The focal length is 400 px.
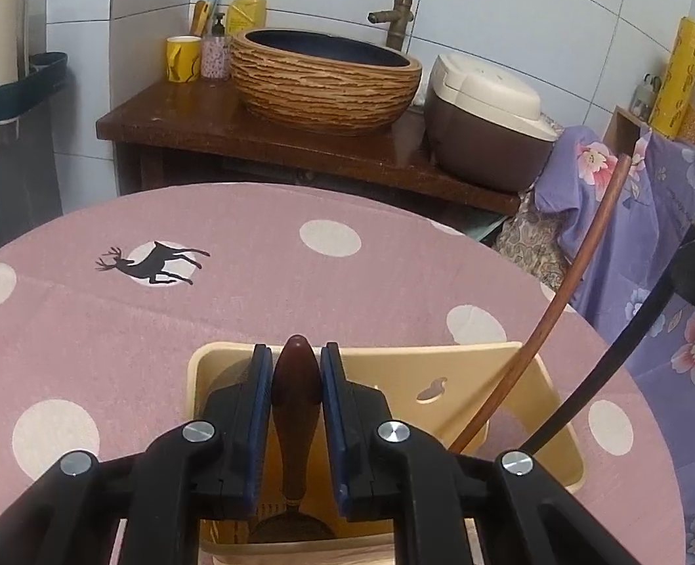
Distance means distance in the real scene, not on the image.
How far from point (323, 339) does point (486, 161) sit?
0.444m

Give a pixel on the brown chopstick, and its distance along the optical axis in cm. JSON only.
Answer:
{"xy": [561, 299], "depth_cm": 14.7}

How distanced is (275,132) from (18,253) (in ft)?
1.535

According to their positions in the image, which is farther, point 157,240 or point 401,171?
point 401,171

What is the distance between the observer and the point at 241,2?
766 millimetres

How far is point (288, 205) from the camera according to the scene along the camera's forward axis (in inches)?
19.22

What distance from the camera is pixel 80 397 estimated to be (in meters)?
0.241

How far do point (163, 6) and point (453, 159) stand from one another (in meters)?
0.716

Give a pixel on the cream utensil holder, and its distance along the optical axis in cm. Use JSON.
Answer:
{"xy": [434, 371], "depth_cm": 16.2}

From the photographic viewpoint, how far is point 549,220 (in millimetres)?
697

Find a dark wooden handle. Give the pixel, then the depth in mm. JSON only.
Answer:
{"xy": [294, 403], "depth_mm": 112}

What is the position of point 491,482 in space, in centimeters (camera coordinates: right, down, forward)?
(3.0, 4.0, 7.1)

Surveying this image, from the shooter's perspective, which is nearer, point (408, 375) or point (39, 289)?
point (408, 375)

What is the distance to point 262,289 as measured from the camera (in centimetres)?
37.4

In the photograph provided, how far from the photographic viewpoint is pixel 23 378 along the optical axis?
23.2 centimetres

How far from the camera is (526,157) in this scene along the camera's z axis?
1.982 feet

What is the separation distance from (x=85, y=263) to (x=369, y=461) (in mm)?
373

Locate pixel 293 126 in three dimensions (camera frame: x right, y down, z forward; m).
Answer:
(-0.091, -0.273, 0.665)

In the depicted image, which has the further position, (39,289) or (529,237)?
(529,237)

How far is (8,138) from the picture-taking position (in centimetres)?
46.2
